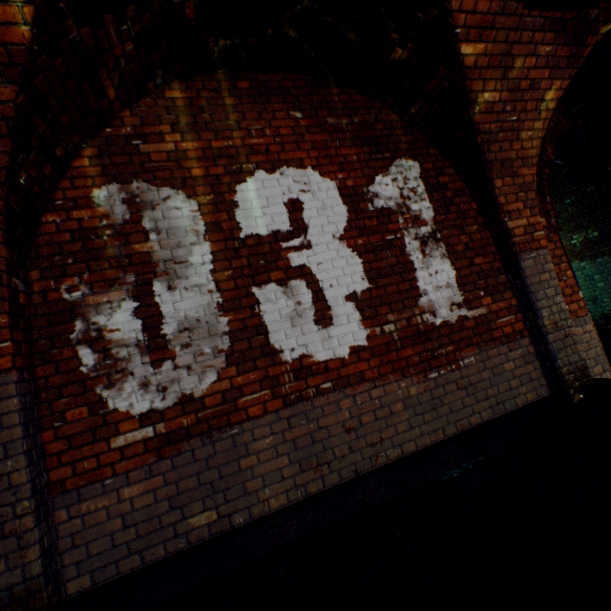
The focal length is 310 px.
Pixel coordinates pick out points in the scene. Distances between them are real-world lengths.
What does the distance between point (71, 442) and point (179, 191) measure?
2.16 metres

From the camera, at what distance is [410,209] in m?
3.35

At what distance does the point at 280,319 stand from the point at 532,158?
339 cm

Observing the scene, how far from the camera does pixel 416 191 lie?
3.41 m

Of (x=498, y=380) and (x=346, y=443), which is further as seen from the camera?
(x=498, y=380)

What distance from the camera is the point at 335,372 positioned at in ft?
9.16

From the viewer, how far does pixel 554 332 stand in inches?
129

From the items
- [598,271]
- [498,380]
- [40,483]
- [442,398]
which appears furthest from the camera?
[598,271]

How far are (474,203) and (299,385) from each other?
2.92 m

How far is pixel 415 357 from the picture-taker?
3.02 metres

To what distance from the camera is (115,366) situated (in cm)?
236

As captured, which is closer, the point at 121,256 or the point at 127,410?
the point at 127,410

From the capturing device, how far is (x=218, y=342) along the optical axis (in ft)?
8.48

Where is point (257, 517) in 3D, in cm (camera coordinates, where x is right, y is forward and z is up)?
(-38, 241, -168)

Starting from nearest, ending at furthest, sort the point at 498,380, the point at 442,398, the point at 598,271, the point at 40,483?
the point at 40,483
the point at 442,398
the point at 498,380
the point at 598,271

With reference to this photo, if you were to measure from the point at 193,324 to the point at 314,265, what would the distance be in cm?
122

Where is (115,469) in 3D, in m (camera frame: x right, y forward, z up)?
(-1.40, 2.24, -1.20)

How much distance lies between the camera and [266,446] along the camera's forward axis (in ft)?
8.29

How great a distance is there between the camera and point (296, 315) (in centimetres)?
280

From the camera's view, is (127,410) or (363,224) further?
(363,224)

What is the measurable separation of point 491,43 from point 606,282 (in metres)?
6.57

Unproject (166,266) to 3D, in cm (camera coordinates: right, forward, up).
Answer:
(-118, 260, 33)

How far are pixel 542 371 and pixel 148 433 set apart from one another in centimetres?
395
